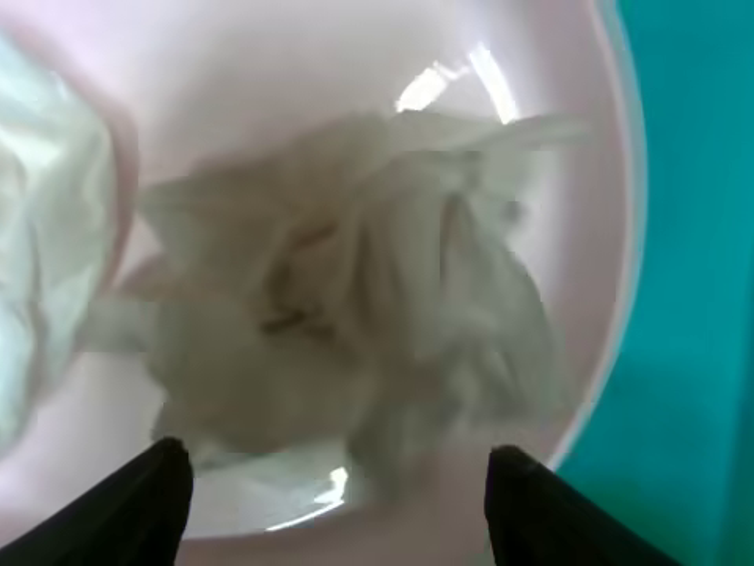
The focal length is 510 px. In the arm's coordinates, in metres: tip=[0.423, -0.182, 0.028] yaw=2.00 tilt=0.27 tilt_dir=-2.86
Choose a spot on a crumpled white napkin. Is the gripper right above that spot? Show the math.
Crumpled white napkin: pixel (371, 299)
Where the gripper would land: (332, 411)
Error right in the image ~ 0.009 m
Error up in the image ~ 0.027 m
Image right, in the arm's axes = (cos(yaw), sin(yaw)) = (cos(2.00), sin(2.00)) = (-0.416, 0.909)
Image up, in the arm's axes = (-sin(yaw), cos(yaw)) = (-0.909, -0.416)
Move = error right * image right + error up * image up = 0.009 * (-0.416, 0.909) + 0.027 * (-0.909, -0.416) = (-0.028, -0.003) m
Target = tip + move = (0.423, -0.182) + (-0.028, -0.003) = (0.395, -0.185) m
Distance to move = sqrt((-0.028)**2 + (-0.003)**2) = 0.028 m
Lined up (within 0.02 m)? 0.028 >= 0.02, so no
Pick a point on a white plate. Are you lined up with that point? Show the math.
White plate: pixel (307, 63)
Where the gripper would land: (332, 411)
Error right in the image ~ -0.006 m
Error up in the image ~ 0.076 m
Image right, in the arm's axes = (cos(yaw), sin(yaw)) = (cos(2.00), sin(2.00)) = (-0.416, 0.909)
Image up, in the arm's axes = (-sin(yaw), cos(yaw)) = (-0.909, -0.416)
Move = error right * image right + error up * image up = -0.006 * (-0.416, 0.909) + 0.076 * (-0.909, -0.416) = (-0.067, -0.037) m
Target = tip + move = (0.423, -0.182) + (-0.067, -0.037) = (0.356, -0.219) m
Distance to move = sqrt((-0.067)**2 + (-0.037)**2) = 0.077 m
Lined up (within 0.02 m)? 0.077 >= 0.02, so no
